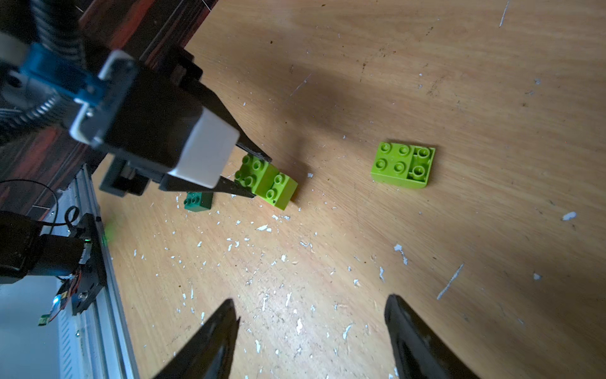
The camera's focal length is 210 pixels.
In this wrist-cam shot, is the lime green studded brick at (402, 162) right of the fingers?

Yes

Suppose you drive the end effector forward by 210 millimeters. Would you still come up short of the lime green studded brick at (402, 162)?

No

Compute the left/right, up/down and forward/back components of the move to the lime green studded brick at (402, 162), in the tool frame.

83 millimeters to the right, 22 millimeters up and 116 millimeters forward

